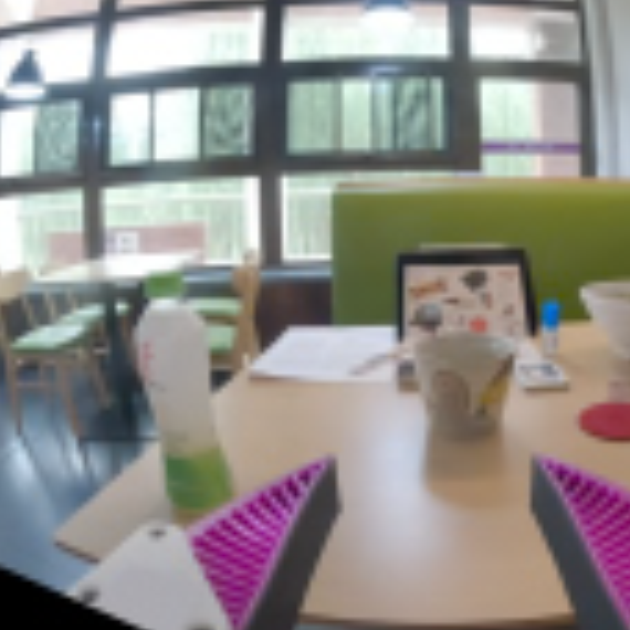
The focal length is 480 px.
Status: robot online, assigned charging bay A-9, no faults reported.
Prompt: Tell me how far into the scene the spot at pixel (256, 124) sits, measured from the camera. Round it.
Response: ~318 cm

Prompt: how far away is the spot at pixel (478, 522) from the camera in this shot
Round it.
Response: ~32 cm

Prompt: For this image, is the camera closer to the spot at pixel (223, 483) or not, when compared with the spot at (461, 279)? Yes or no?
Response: yes

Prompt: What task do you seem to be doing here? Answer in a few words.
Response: Reaching toward a patterned cup

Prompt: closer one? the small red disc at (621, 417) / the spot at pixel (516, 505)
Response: the spot at pixel (516, 505)

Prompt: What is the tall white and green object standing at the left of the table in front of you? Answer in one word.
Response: Bottle

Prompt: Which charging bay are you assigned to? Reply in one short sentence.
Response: I am assigned to charging bay A-9.

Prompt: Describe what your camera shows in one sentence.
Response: An open gripper faces a light wooden table holding several items, with a green booth, chairs and large windows behind it.

